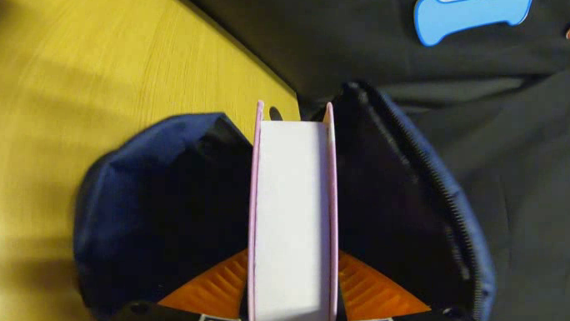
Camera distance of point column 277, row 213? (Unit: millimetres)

Maybe 109 millimeters.

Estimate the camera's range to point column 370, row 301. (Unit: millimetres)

That's 85 millimeters.

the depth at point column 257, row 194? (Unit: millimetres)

Approximately 111 millimeters.

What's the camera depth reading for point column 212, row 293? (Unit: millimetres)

About 92 millimeters.

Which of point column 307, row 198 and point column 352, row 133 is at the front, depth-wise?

Point column 307, row 198.

